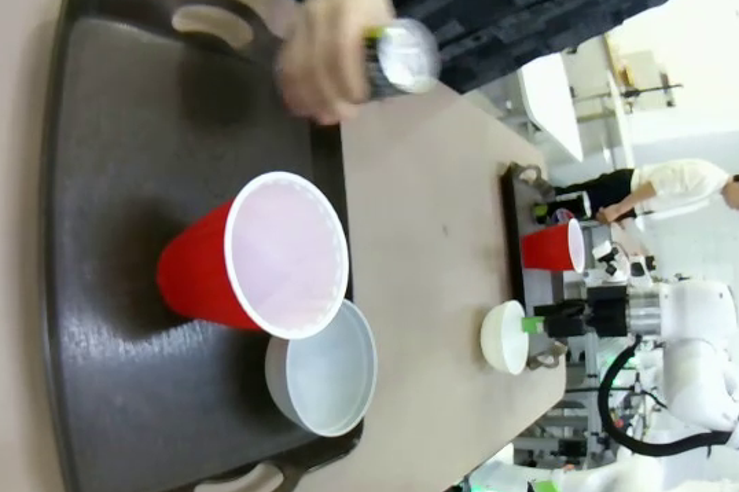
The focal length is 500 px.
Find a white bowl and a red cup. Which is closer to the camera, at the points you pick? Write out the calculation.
White bowl: pixel (503, 337), depth ≈ 74.5 cm
Red cup: pixel (263, 264), depth ≈ 34.6 cm
Depths: 34.6 < 74.5
Answer: red cup
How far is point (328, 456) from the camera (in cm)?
45.2
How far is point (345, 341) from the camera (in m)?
0.446
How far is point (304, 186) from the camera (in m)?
0.300
